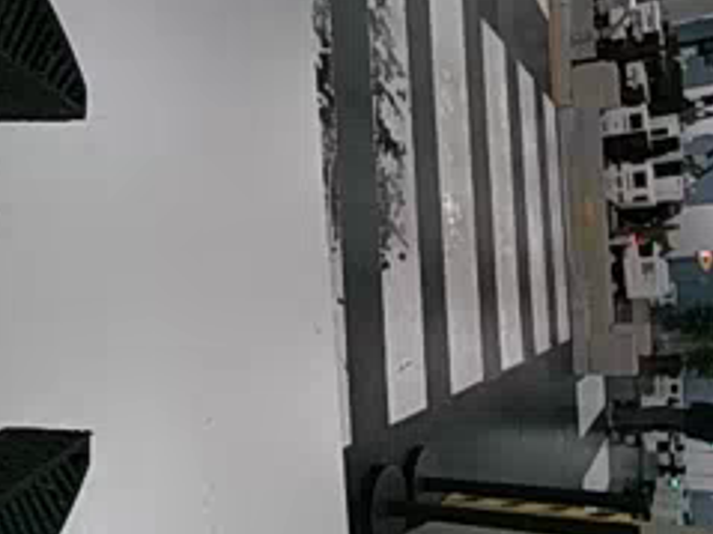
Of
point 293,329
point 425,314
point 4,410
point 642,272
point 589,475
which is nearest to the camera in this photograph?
point 4,410

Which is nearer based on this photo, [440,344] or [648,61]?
[440,344]

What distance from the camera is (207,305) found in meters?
0.518

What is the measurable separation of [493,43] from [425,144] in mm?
1684

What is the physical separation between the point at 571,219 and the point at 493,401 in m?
3.338

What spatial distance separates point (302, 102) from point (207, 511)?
0.406m

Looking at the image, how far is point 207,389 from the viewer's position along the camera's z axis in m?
0.511

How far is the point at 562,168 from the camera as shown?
647.5cm

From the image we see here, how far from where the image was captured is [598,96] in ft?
21.382

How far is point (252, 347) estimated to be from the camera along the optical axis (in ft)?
1.862

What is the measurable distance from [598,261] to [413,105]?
4.901 m

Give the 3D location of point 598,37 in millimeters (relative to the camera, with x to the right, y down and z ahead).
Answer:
(2483, -2374, 6830)

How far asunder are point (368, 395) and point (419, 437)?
0.535 metres

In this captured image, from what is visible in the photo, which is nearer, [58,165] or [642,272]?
[58,165]

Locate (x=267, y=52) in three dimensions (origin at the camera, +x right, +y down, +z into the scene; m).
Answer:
(-0.087, -0.206, 0.619)

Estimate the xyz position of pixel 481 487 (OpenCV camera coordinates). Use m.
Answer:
(0.511, 0.911, 2.687)

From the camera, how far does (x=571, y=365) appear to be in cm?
626.7

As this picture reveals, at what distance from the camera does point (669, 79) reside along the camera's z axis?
9.199 metres

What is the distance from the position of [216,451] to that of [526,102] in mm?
5103

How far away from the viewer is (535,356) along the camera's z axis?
492.7 centimetres

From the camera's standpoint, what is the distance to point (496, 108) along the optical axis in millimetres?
4367

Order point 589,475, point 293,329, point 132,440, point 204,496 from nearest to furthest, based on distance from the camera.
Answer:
point 132,440 → point 204,496 → point 293,329 → point 589,475

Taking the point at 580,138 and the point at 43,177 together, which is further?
the point at 580,138
